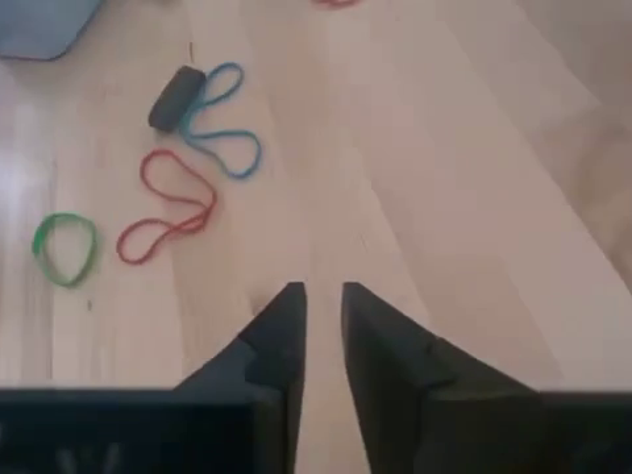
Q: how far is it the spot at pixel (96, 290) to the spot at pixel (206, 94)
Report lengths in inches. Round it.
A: 7
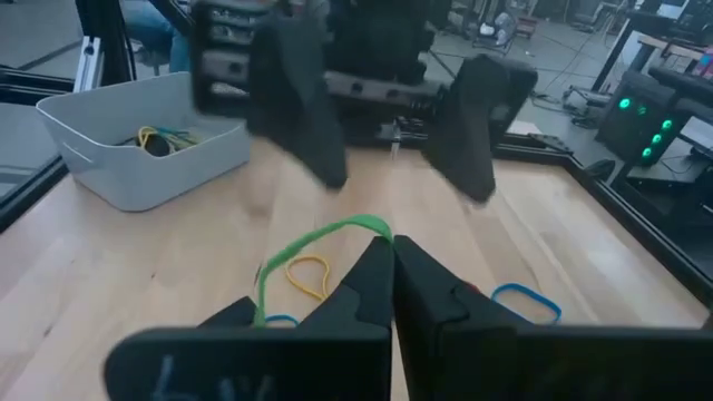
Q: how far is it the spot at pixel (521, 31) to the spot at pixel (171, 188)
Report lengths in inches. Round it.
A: 206
